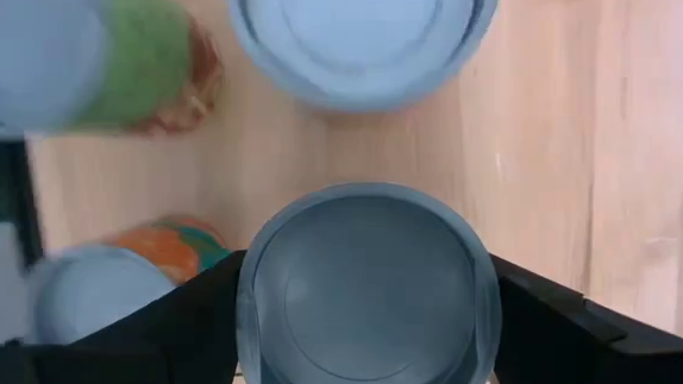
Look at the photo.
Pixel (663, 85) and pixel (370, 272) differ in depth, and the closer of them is pixel (370, 272).
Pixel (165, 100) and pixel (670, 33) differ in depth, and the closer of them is pixel (165, 100).
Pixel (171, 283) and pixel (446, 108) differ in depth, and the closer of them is pixel (171, 283).
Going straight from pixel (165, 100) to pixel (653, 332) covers 15.4 centimetres.
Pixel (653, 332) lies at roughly 6.4 centimetres from the camera.
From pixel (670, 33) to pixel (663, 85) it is 2.6 centimetres.
